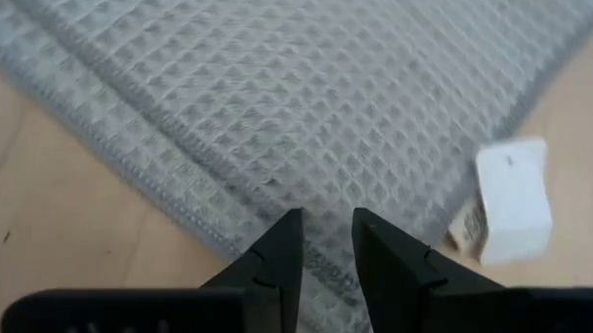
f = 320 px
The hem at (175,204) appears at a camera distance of 10.6 centimetres.
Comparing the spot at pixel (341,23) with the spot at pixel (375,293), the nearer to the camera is the spot at pixel (375,293).
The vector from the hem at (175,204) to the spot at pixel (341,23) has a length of 9.7 centimetres.
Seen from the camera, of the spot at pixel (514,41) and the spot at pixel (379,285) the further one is the spot at pixel (514,41).
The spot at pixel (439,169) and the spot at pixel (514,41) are 8.0 centimetres apart.
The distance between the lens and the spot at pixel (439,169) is 13.0 centimetres.
